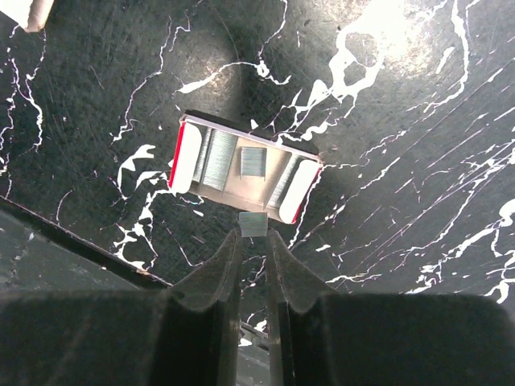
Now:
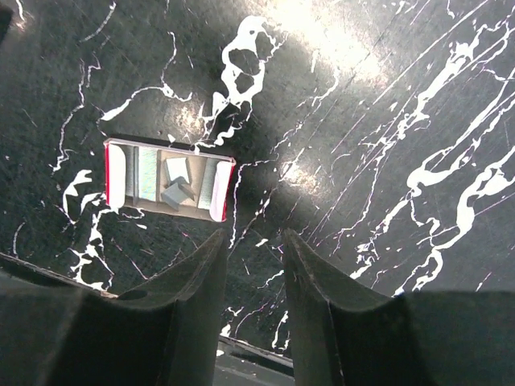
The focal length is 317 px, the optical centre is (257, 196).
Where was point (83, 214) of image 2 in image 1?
[137, 191]
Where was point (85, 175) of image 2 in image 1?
[147, 151]
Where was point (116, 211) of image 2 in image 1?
[174, 193]
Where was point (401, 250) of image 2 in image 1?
[468, 277]
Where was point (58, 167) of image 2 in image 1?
[119, 137]
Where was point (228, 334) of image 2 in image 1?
[263, 329]
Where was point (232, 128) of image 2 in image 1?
[325, 123]
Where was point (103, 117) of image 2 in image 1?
[181, 89]
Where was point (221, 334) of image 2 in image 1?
[255, 328]
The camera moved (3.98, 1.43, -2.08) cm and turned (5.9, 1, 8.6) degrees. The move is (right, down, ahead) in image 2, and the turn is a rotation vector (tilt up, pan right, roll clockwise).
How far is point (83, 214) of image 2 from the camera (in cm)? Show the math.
In image 1: (137, 191)
Lens distortion: small
Without the rotation = (137, 191) rotated by (-5.9, -1, -8.6) degrees = (133, 242)
Disparity in x = 133 - 83 = 50 px
Pixels from centre = 133 - 257 = -124 px
Depth = (focal length * move right - pixels from centre * move ahead) / disparity = (317 * 3.98 - (-124) * (-2.08)) / 50 = (1261.66 - 257.92) / 50 = 1003.74 / 50 = 20.1 cm
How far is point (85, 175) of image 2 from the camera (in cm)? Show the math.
In image 1: (147, 151)
Lens distortion: small
Without the rotation = (147, 151) rotated by (-5.9, -1, -8.6) degrees = (138, 201)
Disparity in x = 138 - 85 = 53 px
Pixels from centre = 138 - 257 = -119 px
Depth = (focal length * move right - pixels from centre * move ahead) / disparity = (317 * 3.98 - (-119) * (-2.08)) / 53 = (1261.66 - 247.52) / 53 = 1014.14 / 53 = 19.1 cm
